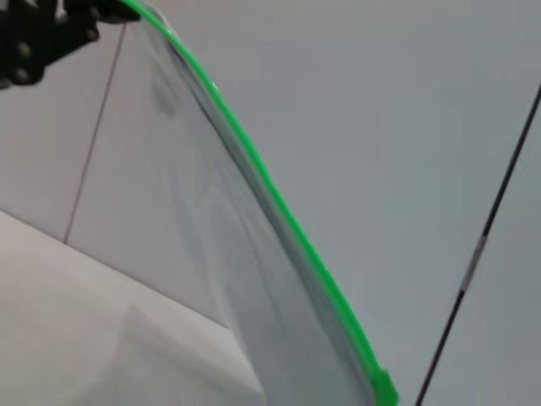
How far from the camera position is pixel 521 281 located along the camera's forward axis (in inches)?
15.69

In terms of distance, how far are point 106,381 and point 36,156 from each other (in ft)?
1.000

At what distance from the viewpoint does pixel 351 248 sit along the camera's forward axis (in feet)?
1.485

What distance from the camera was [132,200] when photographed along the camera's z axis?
535mm

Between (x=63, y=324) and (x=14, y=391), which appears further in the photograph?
(x=63, y=324)

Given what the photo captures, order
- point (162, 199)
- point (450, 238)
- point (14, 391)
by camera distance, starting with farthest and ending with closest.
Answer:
point (162, 199), point (450, 238), point (14, 391)

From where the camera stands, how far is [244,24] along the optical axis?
1.588 ft

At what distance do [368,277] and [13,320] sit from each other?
0.952 ft

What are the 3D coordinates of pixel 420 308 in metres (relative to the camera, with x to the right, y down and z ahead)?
(0.120, 0.087, 0.428)

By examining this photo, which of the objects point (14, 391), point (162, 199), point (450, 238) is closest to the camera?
point (14, 391)

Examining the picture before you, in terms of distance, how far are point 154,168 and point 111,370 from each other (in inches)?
8.31

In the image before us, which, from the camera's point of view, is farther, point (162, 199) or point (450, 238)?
point (162, 199)

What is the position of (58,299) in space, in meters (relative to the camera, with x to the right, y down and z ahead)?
(-0.190, 0.084, 0.452)

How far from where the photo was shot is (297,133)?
1.537ft

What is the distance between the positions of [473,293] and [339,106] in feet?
0.633

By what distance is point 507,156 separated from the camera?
400 millimetres

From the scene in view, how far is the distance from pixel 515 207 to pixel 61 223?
1.483ft

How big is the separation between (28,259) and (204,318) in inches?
7.13

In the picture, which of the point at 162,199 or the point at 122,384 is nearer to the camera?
the point at 122,384

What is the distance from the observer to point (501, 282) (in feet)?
1.325

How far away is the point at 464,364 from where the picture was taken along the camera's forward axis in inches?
16.38

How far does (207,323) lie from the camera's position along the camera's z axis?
50.5cm

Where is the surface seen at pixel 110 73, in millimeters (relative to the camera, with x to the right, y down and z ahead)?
(-173, -136, 537)
